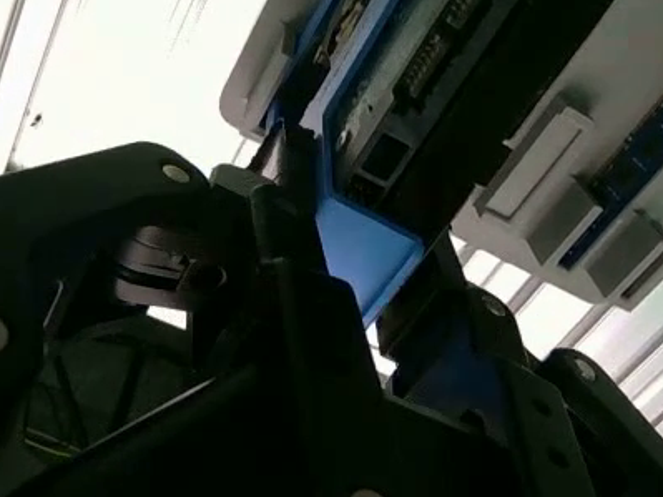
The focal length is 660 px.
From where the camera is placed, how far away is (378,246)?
0.400 ft

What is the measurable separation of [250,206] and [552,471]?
0.203ft

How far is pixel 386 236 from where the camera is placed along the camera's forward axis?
0.118 metres

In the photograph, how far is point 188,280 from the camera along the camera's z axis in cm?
10.8

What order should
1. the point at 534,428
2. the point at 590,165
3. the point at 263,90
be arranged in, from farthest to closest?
the point at 590,165
the point at 263,90
the point at 534,428

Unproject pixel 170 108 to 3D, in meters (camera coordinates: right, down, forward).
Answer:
(-0.067, -0.058, 0.270)

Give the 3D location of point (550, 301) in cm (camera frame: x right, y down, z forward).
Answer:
(10.8, 2.6, 33.0)

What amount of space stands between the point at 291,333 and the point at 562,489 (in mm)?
38

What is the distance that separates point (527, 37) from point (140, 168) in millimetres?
63

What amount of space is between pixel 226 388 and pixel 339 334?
0.62 inches

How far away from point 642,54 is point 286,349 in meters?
0.234

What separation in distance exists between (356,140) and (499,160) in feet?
0.080

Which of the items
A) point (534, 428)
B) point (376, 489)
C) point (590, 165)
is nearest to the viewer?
point (376, 489)

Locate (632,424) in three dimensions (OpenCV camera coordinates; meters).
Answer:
(0.048, 0.028, 0.108)

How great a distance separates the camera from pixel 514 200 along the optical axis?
281 mm

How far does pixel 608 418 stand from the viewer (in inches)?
4.29

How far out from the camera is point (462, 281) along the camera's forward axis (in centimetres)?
13.1

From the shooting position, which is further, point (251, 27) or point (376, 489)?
point (251, 27)

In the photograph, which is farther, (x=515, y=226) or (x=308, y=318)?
(x=515, y=226)

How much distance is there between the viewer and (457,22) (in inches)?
4.01

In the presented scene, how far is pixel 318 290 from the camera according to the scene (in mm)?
92

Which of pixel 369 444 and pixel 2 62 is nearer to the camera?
pixel 369 444

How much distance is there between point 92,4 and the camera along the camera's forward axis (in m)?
0.247
